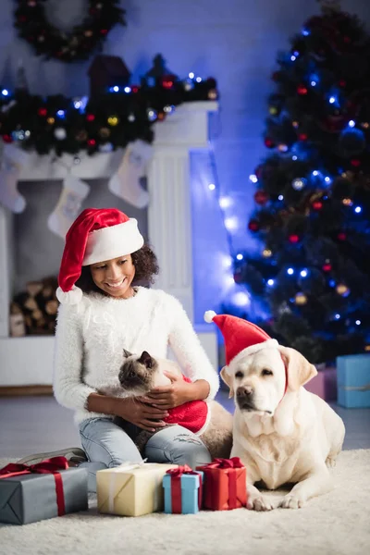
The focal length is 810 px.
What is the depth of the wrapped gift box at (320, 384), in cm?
481.6
